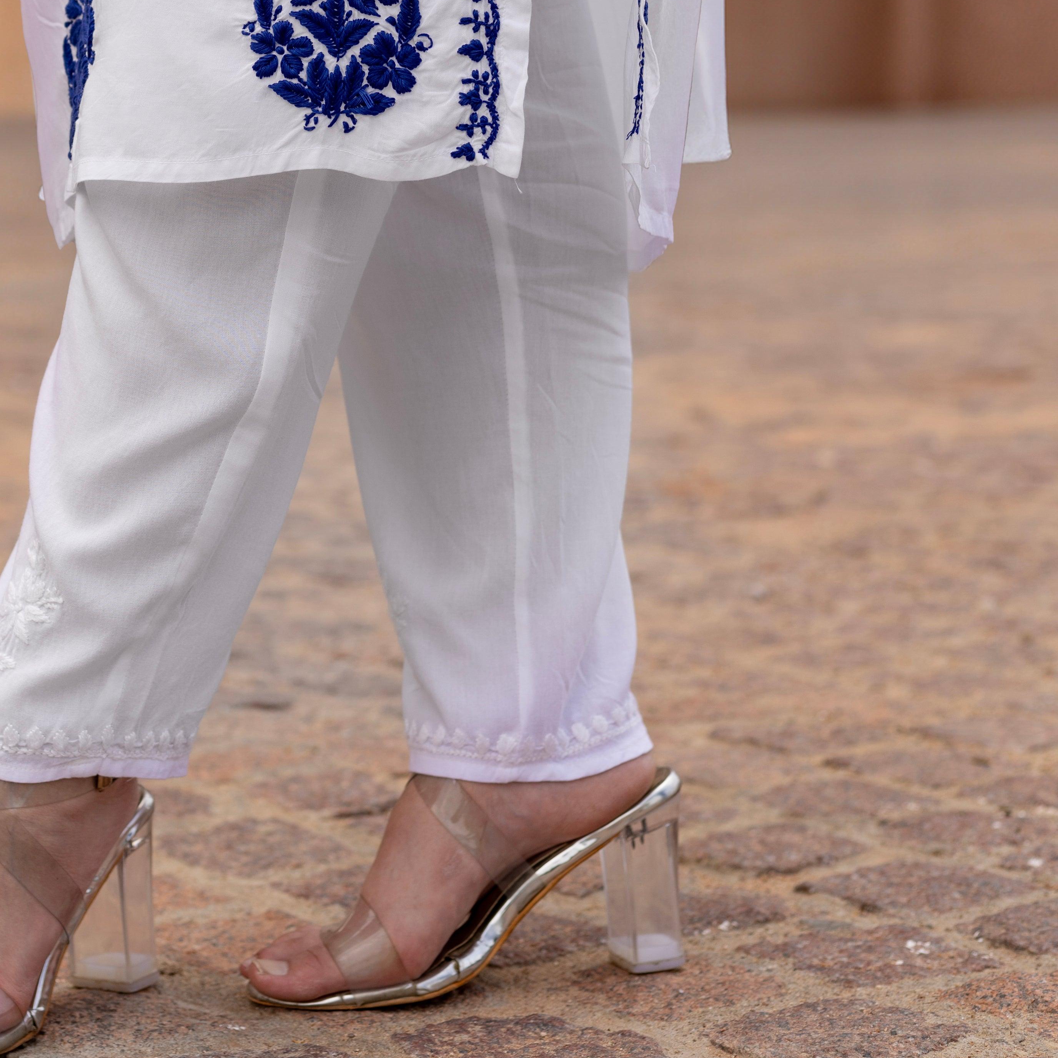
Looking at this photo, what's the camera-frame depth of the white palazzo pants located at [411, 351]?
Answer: 1.90 m
